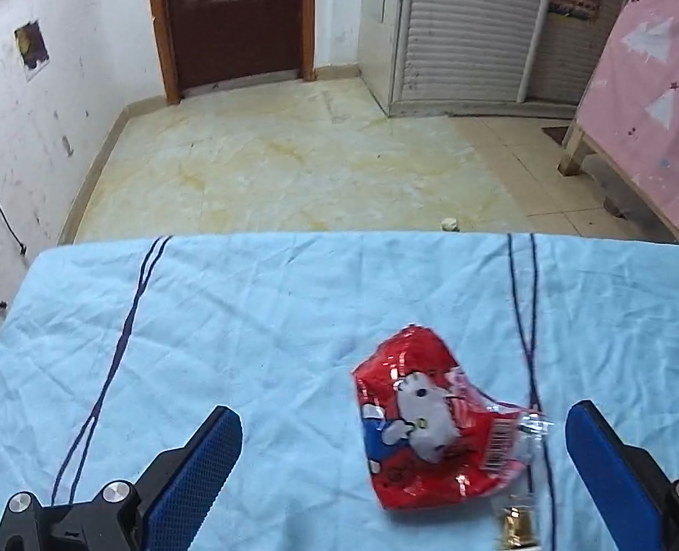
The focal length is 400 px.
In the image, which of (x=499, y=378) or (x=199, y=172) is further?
(x=199, y=172)

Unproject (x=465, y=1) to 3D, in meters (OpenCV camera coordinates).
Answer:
(0.505, -1.253, 1.398)

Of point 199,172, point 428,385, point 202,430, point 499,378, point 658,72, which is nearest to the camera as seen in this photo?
point 202,430

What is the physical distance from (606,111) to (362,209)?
3.431 ft

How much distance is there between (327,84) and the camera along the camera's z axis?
6.998ft

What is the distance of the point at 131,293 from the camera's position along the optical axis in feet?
0.645

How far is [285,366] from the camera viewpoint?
16.9cm

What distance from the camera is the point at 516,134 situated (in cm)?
177.3

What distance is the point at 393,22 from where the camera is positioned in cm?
149.1

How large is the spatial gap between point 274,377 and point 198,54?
7.721ft

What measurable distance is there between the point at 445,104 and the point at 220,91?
131.7 cm

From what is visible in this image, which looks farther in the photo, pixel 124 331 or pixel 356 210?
pixel 356 210

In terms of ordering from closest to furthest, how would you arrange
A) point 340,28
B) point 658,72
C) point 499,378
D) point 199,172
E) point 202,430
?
point 202,430, point 499,378, point 658,72, point 199,172, point 340,28

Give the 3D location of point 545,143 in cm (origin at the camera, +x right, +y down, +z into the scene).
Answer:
(102.8, -70.1, 173.8)

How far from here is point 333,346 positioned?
0.175 metres

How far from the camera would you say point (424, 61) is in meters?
1.631

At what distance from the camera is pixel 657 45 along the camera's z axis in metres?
0.873

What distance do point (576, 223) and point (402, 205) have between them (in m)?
0.700

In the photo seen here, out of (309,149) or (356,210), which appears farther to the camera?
(309,149)

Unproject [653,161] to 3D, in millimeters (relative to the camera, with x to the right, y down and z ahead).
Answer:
(1084, -436, 1027)

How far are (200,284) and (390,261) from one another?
101 mm

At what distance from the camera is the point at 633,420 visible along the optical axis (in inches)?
5.51

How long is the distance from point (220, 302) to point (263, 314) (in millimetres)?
24
